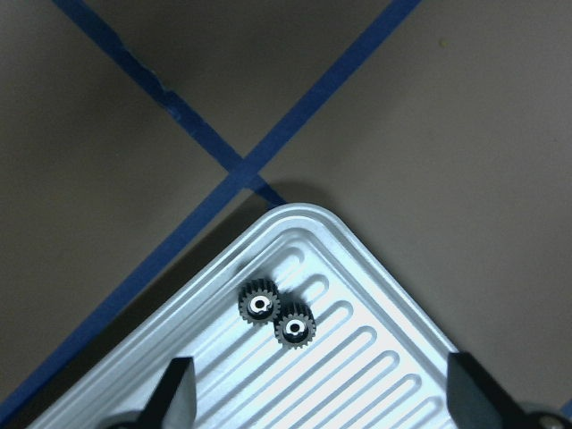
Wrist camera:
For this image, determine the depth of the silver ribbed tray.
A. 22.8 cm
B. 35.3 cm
A

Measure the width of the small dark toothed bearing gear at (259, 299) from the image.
2.0 cm

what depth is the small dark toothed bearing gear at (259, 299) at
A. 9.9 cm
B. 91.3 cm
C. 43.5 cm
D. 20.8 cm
D

